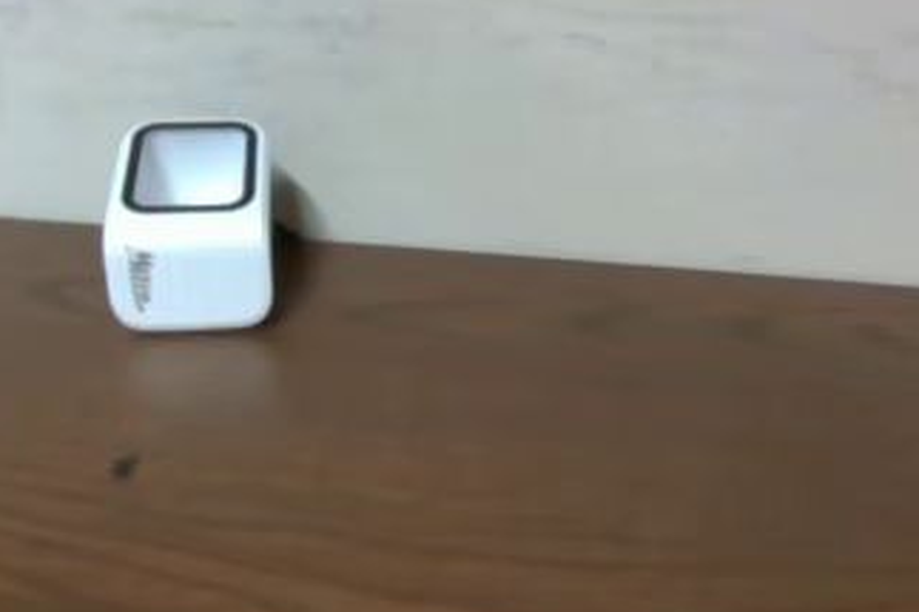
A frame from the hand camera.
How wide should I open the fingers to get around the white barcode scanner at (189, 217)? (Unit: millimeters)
Roughly 88 mm.
